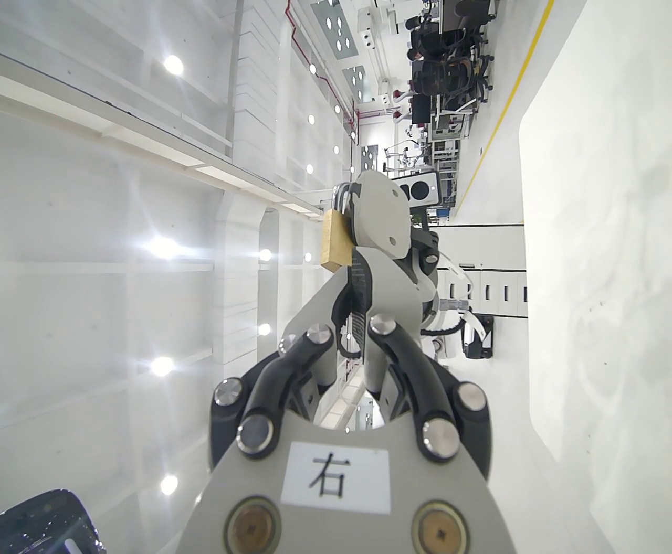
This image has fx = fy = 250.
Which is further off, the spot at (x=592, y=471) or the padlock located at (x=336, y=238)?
spot at (x=592, y=471)
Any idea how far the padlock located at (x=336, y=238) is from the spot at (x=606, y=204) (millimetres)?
307
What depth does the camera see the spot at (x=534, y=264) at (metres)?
0.449
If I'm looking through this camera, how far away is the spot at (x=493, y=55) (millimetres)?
2961
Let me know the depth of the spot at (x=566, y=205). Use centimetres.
33.2
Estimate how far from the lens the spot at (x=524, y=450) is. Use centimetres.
195.9
